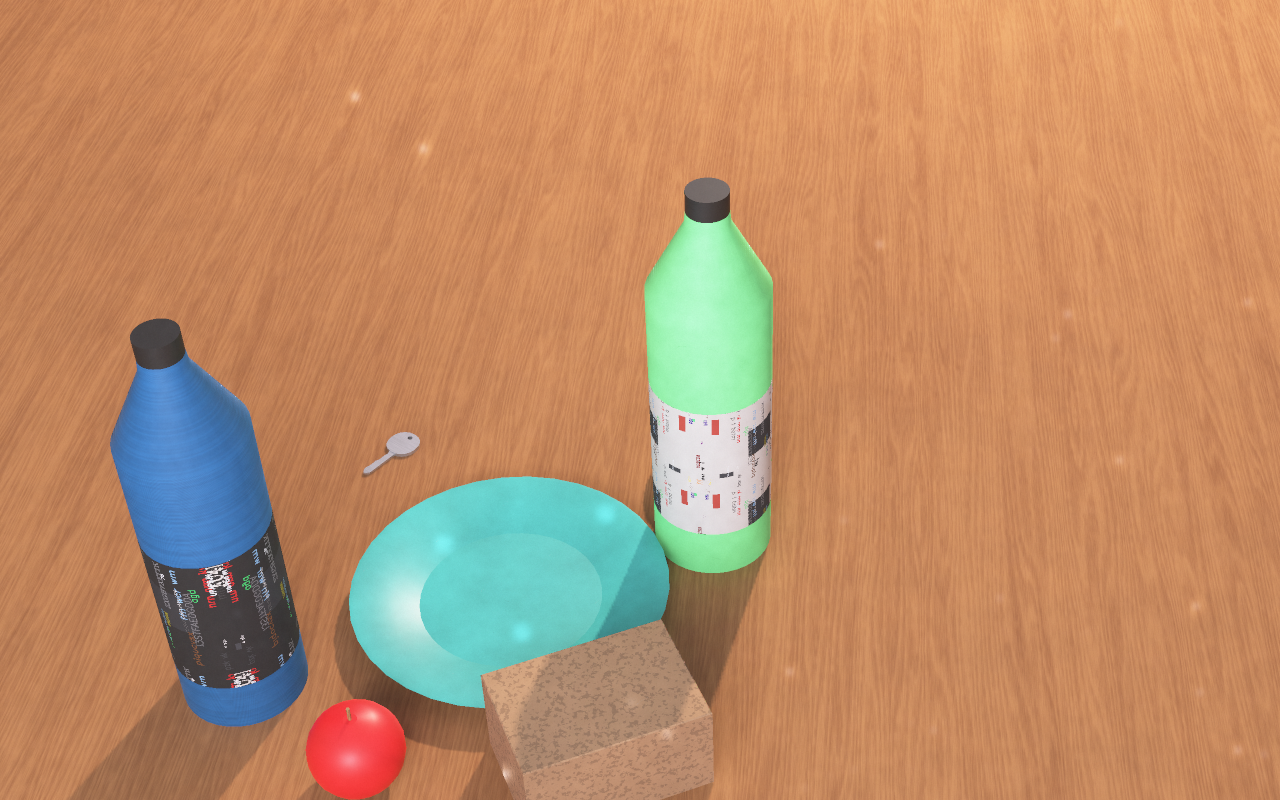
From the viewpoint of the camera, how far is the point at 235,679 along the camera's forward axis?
4.052ft

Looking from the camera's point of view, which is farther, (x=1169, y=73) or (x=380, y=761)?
(x=1169, y=73)

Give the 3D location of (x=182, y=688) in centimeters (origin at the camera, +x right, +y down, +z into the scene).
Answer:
(-31.9, 20.1, 127.6)

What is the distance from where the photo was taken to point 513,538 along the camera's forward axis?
1392mm

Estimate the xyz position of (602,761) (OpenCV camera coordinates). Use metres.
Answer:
(-0.024, 0.229, 1.157)

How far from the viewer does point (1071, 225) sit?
1.687 meters

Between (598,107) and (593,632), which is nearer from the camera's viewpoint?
(593,632)

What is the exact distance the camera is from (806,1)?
2.036 metres

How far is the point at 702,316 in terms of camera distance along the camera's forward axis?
1211mm

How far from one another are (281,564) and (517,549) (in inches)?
8.51

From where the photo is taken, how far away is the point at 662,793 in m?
1.200

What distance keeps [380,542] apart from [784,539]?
1.001 ft

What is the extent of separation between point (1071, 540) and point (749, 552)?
243 millimetres

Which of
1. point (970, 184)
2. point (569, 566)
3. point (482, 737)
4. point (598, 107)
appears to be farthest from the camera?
point (598, 107)

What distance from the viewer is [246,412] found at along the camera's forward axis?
45.53 inches

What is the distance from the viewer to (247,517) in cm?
116.4

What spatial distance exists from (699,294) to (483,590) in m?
0.298
